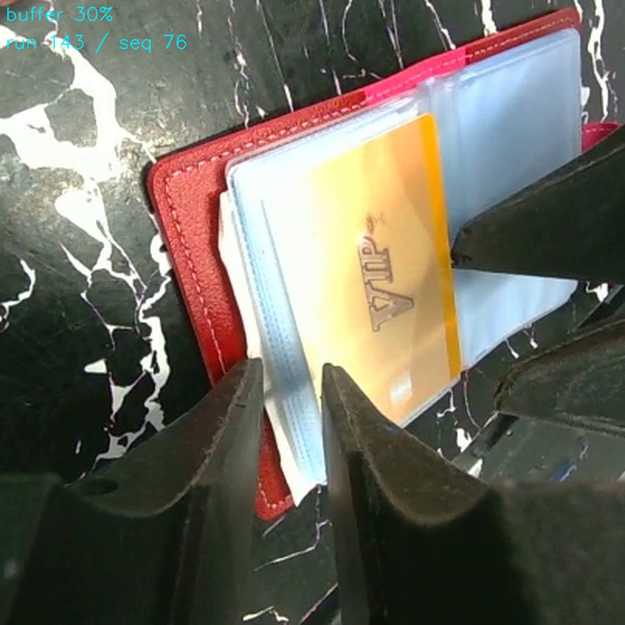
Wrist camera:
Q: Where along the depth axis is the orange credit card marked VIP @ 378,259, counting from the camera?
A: 15.9 centimeters
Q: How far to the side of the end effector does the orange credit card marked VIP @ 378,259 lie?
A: right: 2.3 centimeters
